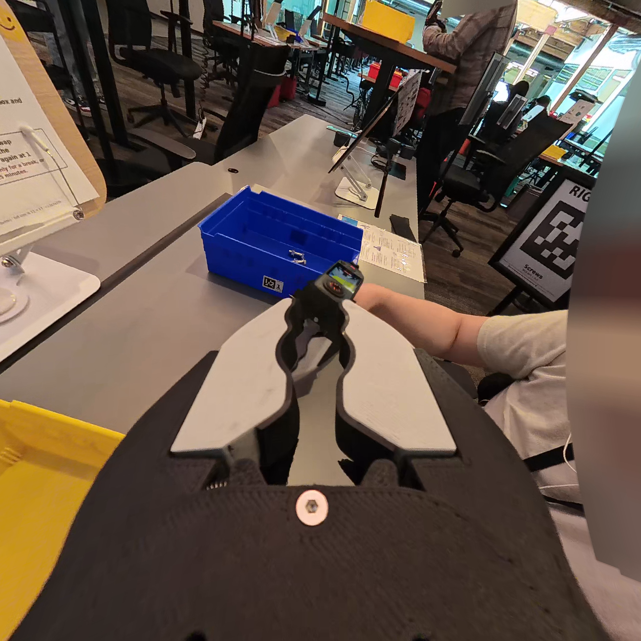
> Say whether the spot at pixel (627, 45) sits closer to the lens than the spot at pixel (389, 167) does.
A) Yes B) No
B
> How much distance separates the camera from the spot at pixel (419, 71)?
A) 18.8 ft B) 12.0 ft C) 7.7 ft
C
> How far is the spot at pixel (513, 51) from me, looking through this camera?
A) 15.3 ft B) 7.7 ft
A
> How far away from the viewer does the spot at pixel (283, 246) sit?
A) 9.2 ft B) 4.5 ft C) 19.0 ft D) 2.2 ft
D
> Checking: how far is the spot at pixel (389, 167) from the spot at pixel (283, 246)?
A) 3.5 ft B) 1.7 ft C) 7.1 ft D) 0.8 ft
A
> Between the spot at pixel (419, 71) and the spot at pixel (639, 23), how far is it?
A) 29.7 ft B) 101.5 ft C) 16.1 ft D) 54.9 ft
C
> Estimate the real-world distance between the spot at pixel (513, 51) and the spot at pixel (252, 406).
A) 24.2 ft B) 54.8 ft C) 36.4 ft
A
